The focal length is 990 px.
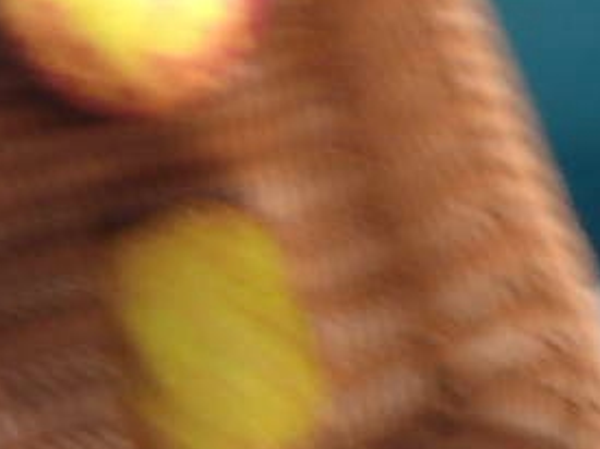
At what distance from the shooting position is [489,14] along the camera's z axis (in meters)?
0.354

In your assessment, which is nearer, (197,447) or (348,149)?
(197,447)

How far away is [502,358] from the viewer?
27.6cm

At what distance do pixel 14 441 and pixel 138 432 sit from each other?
43 mm

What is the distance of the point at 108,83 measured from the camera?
0.264 metres

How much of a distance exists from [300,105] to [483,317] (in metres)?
0.094

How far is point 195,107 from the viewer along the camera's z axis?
315 mm

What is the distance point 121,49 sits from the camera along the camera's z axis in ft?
0.837

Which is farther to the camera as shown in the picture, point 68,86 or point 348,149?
point 348,149

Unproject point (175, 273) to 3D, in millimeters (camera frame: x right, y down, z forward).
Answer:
(-31, 12, 249)

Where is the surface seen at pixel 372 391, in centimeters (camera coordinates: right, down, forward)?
(2.2, 5.1, 29.8)

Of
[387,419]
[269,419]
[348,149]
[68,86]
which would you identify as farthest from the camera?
[348,149]

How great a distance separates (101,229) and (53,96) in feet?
0.142

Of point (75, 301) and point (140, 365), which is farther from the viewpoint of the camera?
point (75, 301)

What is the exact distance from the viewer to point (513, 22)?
1.162ft

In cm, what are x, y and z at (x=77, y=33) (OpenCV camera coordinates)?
(-5.4, -4.7, 25.3)

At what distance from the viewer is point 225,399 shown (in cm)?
24.4

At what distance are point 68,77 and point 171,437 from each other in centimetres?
9.7

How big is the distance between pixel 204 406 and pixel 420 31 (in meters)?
0.124

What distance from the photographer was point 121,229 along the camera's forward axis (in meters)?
0.298

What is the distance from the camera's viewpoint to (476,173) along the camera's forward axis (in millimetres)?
275

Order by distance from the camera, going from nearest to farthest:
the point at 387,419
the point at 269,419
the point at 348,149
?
the point at 269,419 < the point at 387,419 < the point at 348,149

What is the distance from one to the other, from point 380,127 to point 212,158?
5.3 centimetres
